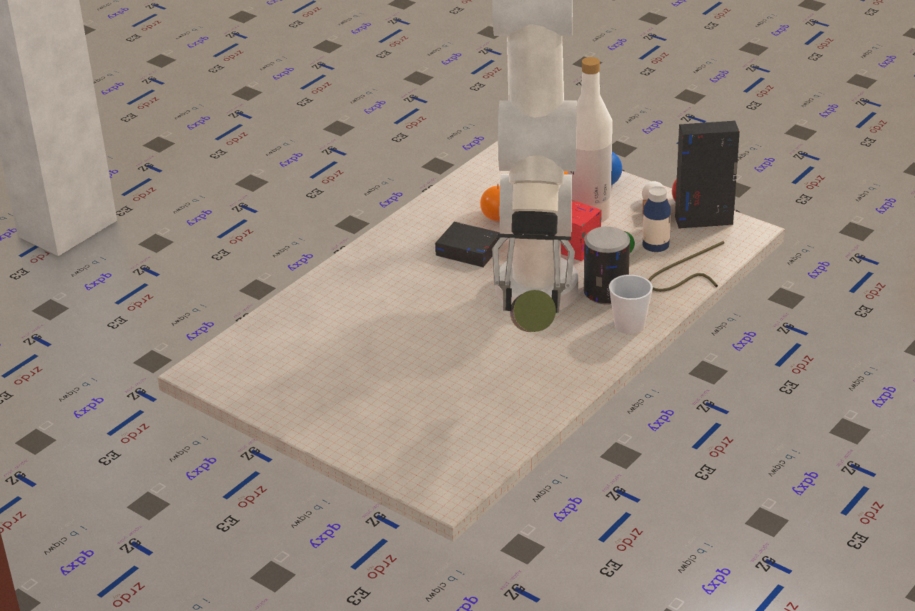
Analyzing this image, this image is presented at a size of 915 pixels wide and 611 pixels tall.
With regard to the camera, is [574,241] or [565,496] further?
[565,496]

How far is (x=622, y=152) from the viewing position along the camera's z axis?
15.460 feet

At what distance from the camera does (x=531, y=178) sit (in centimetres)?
257.3

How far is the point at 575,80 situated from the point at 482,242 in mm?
2118

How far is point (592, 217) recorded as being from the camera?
2.990m

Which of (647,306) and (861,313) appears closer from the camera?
(647,306)

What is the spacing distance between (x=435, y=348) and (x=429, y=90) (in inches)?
90.66

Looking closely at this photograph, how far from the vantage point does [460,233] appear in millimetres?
3041

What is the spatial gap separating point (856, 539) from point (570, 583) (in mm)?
579

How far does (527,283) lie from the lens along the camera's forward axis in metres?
2.886

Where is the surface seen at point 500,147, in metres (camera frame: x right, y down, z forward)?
(0.063, -0.230, 2.570)

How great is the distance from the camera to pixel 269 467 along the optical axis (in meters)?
3.714

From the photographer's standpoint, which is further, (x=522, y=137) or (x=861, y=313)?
(x=861, y=313)

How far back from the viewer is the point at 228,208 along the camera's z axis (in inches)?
179.04

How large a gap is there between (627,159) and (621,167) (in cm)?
151.6

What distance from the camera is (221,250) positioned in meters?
4.389

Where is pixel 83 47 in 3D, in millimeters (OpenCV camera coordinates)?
(-893, -615, 4214)
